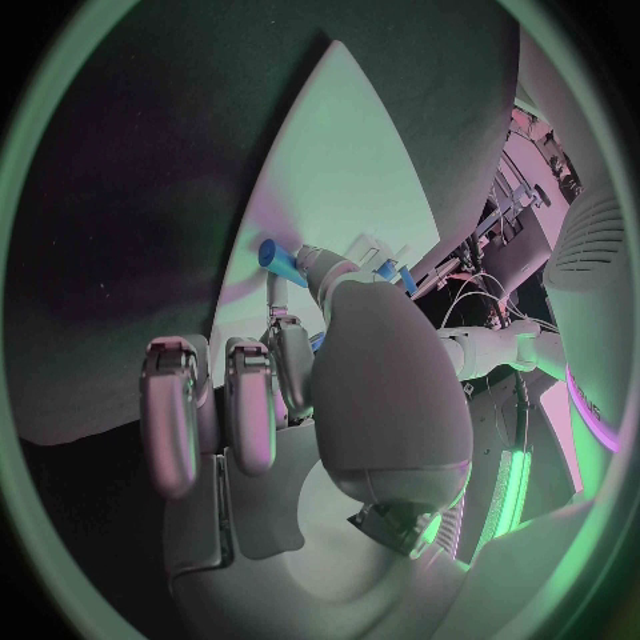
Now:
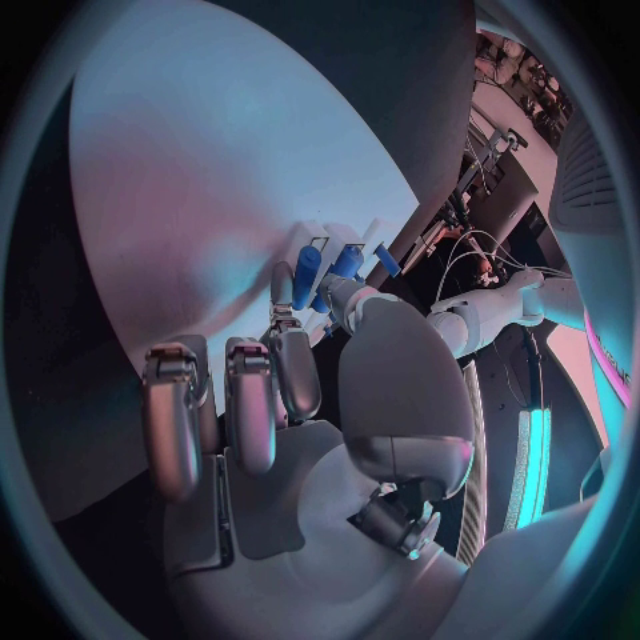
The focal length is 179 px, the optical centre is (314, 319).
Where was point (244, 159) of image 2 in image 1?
[353, 186]
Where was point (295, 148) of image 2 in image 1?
[377, 188]
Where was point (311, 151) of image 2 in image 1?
[384, 192]
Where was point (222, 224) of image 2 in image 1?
[325, 220]
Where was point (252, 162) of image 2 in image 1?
[355, 189]
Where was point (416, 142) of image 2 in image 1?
[447, 192]
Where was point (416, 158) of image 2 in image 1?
[445, 204]
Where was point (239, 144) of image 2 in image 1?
[354, 177]
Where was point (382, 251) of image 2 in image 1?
[404, 271]
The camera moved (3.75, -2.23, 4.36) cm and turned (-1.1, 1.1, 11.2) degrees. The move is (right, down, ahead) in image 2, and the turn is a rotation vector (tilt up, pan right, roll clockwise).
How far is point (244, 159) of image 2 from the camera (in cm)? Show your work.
In image 1: (353, 186)
Lens distortion: too large to triangulate
Estimated depth: about 5.9 cm
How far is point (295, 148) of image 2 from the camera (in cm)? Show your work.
In image 1: (377, 188)
Lens distortion: too large to triangulate
Estimated depth: about 7.0 cm
